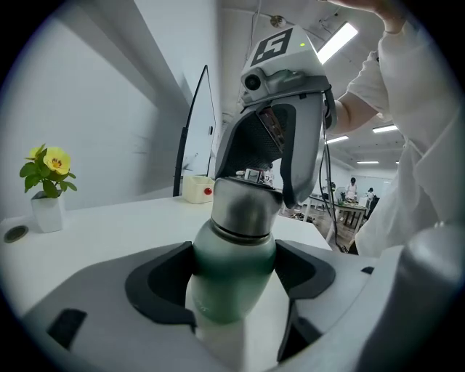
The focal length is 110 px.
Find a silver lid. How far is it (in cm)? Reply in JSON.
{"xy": [245, 208], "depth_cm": 7.1}
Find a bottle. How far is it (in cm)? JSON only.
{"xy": [235, 247], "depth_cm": 7.3}
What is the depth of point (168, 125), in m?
0.86
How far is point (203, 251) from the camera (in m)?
0.08
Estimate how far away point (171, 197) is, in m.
0.45
